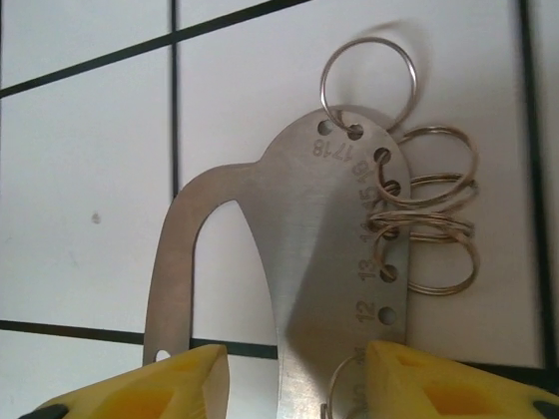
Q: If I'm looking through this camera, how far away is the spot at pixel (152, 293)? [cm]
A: Estimated at 13.0 centimeters.
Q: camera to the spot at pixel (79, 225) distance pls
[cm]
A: It's about 14.8 centimeters away.
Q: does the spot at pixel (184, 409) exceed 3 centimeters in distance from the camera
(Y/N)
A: Y
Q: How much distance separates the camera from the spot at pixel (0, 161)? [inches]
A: 6.8 inches or so.
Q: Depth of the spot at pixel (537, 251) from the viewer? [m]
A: Maybe 0.083 meters.
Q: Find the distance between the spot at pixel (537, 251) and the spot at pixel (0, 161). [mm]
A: Close to 202 millimeters.
